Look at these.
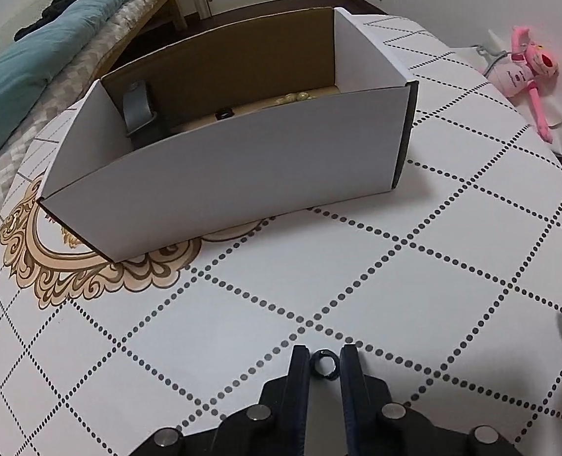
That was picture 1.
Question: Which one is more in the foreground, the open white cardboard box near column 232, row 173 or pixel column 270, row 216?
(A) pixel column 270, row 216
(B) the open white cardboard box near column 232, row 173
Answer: B

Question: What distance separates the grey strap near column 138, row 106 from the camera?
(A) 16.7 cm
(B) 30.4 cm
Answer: A

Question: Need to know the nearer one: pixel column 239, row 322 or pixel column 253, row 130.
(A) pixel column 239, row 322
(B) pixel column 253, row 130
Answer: B

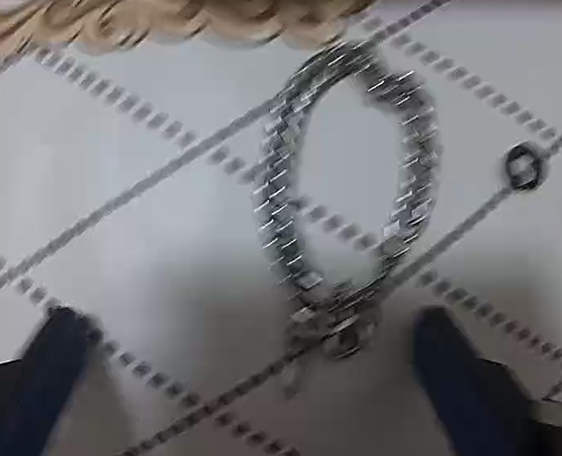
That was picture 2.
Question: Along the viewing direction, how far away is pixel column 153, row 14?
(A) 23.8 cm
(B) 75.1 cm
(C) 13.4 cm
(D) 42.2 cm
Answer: C

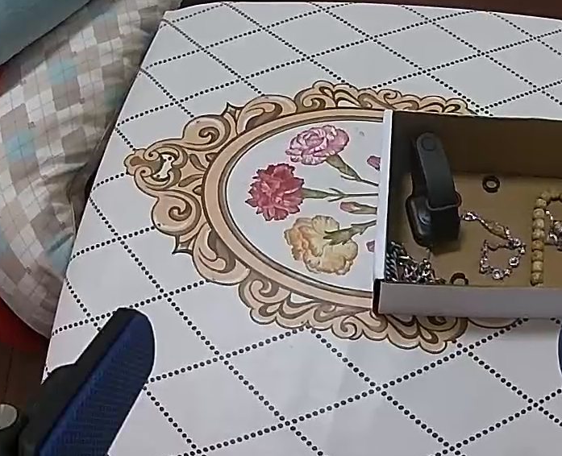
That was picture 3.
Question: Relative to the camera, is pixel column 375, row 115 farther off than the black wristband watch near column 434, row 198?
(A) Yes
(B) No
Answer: A

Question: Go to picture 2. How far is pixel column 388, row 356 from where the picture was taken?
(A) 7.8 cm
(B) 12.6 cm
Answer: B

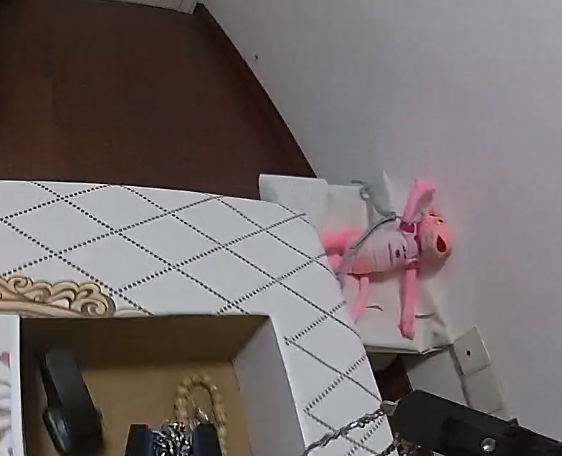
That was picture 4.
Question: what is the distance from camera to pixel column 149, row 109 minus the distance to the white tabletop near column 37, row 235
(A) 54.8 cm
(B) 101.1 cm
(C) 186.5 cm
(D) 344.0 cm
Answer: B

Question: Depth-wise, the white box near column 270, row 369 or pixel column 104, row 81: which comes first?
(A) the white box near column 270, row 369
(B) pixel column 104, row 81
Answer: A

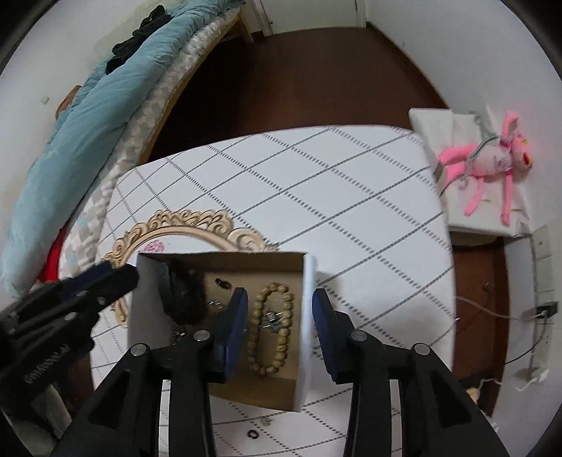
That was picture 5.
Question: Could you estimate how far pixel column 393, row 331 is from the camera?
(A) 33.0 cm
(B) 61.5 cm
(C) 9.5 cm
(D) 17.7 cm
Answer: D

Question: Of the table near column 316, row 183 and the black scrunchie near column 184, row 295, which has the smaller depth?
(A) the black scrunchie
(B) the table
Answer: A

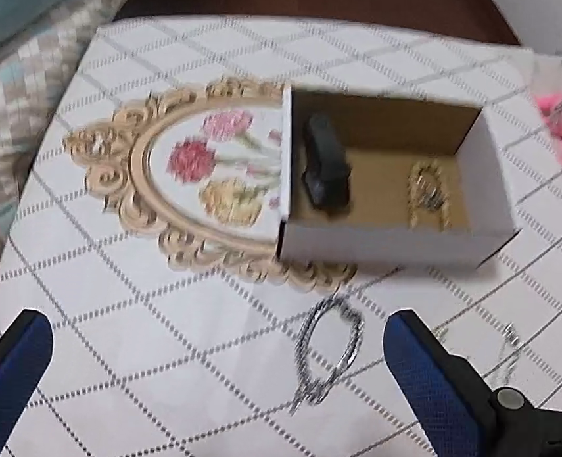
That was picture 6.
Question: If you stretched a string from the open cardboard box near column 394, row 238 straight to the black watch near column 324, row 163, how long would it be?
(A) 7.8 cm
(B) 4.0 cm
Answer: A

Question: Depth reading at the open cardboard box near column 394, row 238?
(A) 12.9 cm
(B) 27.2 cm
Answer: B

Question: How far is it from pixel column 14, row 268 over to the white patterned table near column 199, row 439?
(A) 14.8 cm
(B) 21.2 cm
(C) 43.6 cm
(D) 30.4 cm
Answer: B

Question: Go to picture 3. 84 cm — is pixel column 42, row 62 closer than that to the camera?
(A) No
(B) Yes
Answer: B

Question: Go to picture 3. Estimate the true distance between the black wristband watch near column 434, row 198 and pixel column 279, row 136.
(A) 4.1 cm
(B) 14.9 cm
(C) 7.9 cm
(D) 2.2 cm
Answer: B

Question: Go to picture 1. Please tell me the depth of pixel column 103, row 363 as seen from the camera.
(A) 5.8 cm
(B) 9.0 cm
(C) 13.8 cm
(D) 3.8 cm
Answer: C

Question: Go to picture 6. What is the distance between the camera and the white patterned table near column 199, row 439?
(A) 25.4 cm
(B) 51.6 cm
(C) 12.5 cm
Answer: A

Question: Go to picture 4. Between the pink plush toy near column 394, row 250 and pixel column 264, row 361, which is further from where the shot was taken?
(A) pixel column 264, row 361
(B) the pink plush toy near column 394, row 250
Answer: B

